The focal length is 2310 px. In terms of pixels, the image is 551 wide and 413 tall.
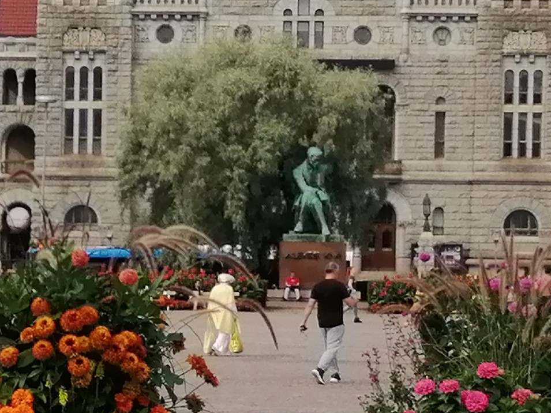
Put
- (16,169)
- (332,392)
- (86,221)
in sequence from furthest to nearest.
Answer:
(332,392) > (16,169) > (86,221)

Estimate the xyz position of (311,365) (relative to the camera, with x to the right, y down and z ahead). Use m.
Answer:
(0.53, 2.30, 33.47)

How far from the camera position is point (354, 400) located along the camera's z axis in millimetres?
25026

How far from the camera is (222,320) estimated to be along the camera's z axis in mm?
33388

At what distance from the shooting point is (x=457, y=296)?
891cm

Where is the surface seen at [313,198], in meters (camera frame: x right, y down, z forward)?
(1.11, -0.23, 68.25)

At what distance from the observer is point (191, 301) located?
30.0 feet

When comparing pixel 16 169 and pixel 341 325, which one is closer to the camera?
pixel 16 169

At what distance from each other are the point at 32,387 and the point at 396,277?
55.3 metres

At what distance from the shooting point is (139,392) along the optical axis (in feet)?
28.5

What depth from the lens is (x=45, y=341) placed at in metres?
8.52

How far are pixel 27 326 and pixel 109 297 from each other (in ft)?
1.08

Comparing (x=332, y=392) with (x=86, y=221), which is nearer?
(x=86, y=221)

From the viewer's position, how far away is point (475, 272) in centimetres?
934

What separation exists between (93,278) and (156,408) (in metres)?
0.54

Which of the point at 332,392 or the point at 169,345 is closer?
the point at 169,345

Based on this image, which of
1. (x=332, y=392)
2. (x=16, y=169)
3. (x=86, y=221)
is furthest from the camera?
(x=332, y=392)

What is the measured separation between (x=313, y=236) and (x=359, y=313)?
5461 mm

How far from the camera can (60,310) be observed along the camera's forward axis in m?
8.66

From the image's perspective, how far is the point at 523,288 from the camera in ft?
28.7

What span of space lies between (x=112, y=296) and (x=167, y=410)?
50 centimetres

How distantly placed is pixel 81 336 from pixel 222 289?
859 inches

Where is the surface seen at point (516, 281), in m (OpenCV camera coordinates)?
(0.92, 0.29, 8.81)
